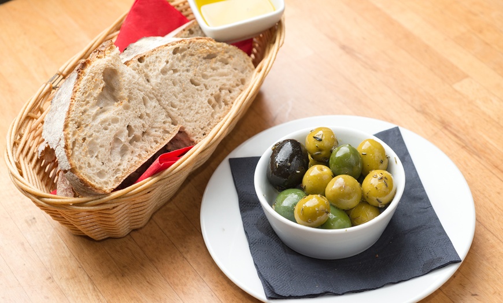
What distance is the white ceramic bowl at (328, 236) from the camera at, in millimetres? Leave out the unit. 477
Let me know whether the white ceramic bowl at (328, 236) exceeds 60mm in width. Yep
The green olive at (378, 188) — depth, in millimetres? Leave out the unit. 479
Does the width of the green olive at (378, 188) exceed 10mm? Yep
